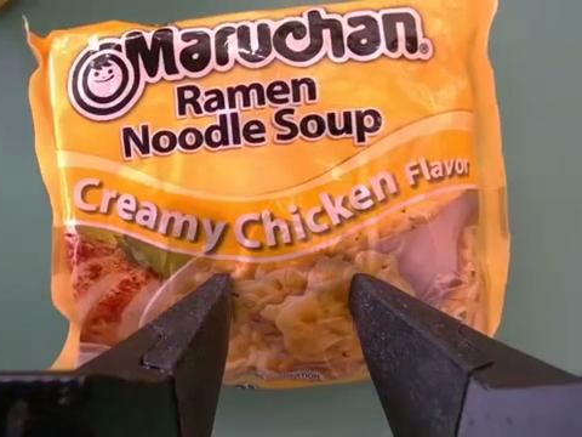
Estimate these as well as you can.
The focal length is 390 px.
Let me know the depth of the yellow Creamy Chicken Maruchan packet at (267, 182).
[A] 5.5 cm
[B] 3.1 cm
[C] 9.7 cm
C
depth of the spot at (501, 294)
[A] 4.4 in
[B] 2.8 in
A
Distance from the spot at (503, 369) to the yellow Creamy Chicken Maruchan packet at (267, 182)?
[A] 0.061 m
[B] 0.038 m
A
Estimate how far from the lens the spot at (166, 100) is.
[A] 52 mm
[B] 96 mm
B
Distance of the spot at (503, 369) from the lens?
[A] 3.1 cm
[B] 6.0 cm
B
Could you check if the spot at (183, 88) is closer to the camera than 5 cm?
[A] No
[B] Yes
A
